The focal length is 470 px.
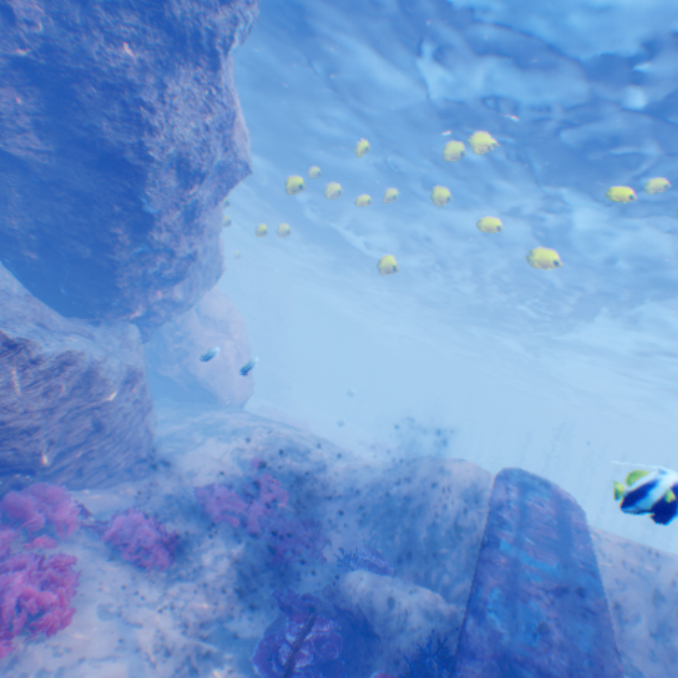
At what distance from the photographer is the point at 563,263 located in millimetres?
20743

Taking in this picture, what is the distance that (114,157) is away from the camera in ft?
29.4

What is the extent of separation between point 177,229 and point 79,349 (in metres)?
3.60

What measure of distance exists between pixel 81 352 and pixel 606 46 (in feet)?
38.9

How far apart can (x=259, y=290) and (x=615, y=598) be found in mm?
44158

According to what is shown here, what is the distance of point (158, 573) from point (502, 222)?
17163 mm

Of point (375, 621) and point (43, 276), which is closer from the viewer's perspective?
point (375, 621)

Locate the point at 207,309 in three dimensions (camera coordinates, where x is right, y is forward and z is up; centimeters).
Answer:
(-591, 2203, 125)

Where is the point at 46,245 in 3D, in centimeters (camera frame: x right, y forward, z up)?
(-596, 1020, 186)

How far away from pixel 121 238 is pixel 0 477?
4.91 m

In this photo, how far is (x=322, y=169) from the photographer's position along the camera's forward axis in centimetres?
2143

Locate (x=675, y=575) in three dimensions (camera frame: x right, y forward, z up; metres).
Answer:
(7.11, 9.29, -5.00)

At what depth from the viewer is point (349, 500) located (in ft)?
41.0

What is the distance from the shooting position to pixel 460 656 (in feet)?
20.9

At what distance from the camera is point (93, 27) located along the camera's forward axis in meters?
8.29

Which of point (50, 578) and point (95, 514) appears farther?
point (95, 514)

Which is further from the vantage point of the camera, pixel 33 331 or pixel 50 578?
pixel 33 331

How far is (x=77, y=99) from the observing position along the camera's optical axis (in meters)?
8.68

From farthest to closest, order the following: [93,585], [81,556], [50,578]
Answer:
[81,556]
[93,585]
[50,578]

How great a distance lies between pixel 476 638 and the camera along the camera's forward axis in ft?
21.7

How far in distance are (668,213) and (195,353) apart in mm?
17507

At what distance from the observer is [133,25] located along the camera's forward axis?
8.43m

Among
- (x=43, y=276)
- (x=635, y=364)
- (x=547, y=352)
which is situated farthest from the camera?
(x=547, y=352)
